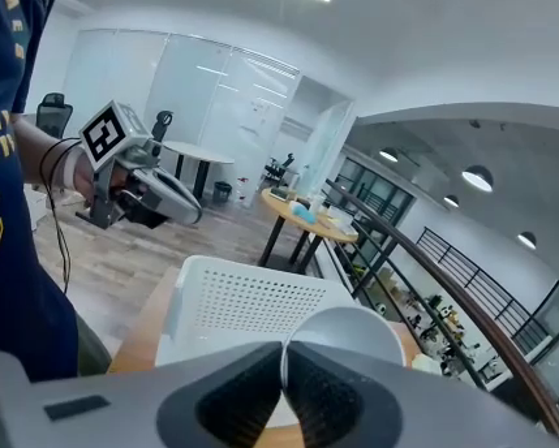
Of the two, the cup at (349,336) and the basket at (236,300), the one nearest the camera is the cup.
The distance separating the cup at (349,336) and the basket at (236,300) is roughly 0.3 metres.
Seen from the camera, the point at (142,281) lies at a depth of 1.2 metres.
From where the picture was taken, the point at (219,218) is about 2.6 metres away.
